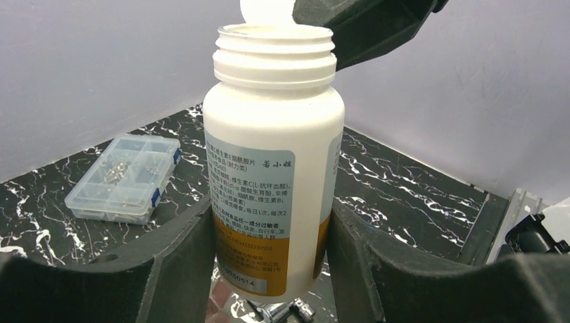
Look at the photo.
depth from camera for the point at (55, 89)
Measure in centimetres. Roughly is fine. The depth is 56 centimetres.
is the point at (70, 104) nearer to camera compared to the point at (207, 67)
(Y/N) Y
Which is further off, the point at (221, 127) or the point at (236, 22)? Probably the point at (236, 22).
